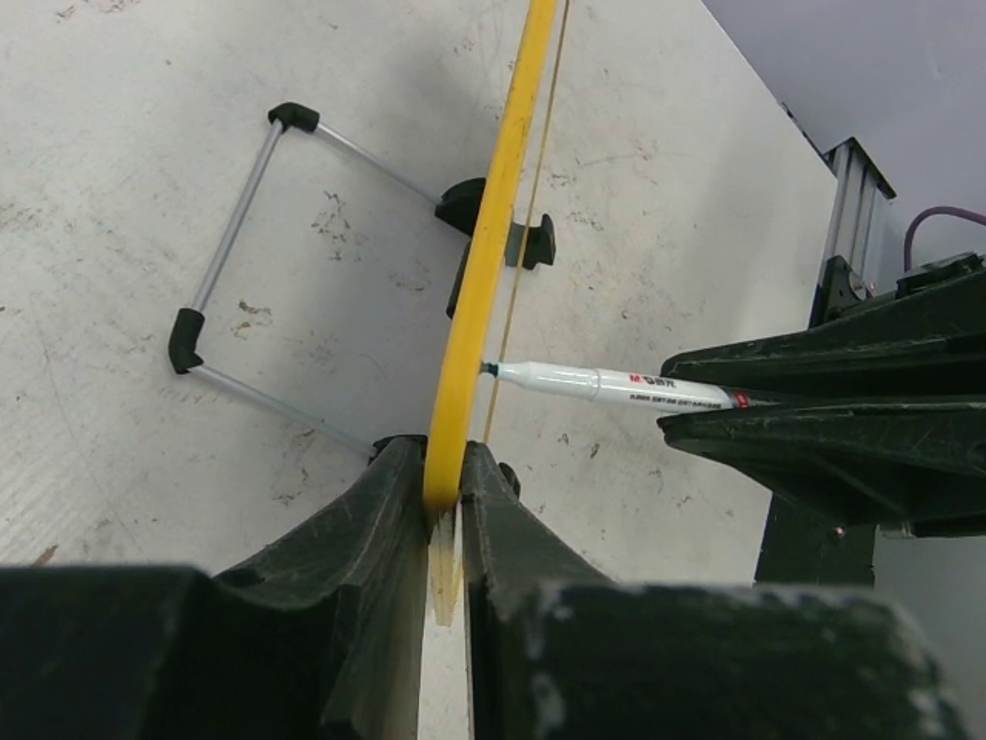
- forward distance from the jaw tips along the approach axis to the marker near 601,383: 3.4 cm
- the marker near 601,383 left-right relation to gripper: right
